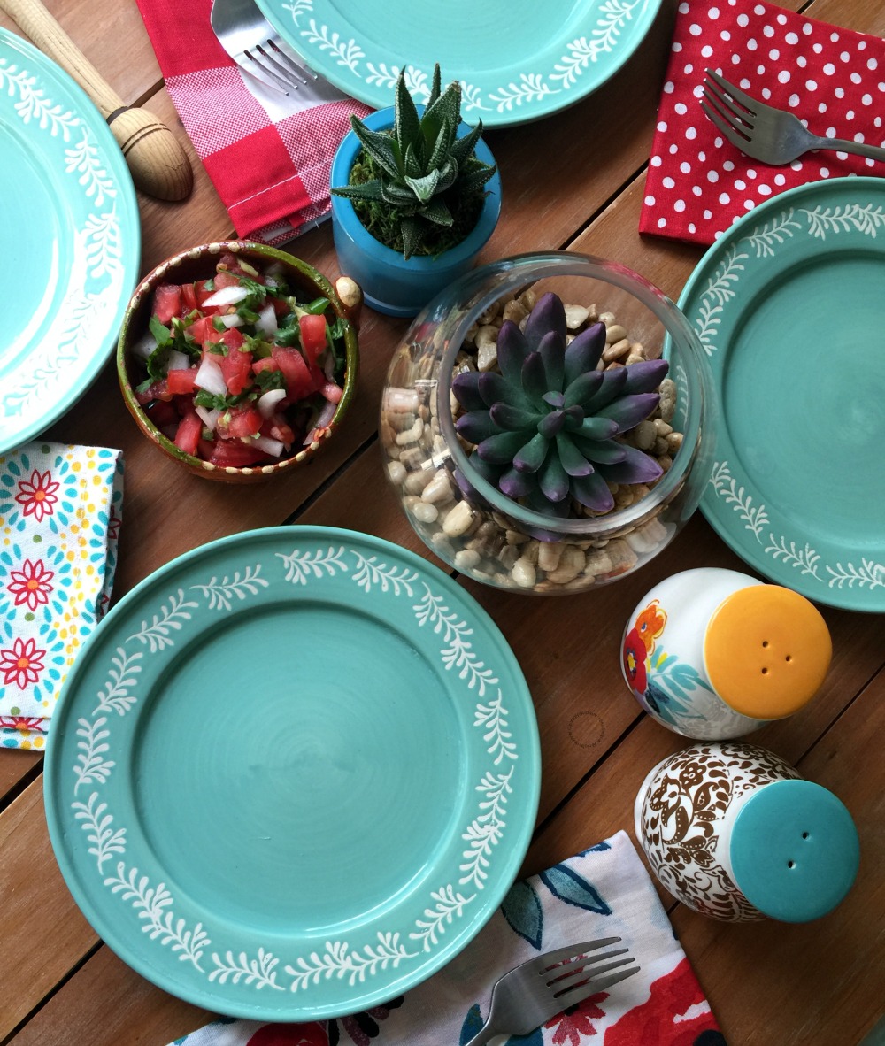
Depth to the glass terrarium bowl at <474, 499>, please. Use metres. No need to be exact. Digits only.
0.59
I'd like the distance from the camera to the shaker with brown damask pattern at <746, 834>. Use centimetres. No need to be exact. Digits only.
61
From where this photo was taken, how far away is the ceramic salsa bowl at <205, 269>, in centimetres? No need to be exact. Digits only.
65
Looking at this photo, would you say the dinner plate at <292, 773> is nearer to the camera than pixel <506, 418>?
No.
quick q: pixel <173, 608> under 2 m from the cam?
Yes.
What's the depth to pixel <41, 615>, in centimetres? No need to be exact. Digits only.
66
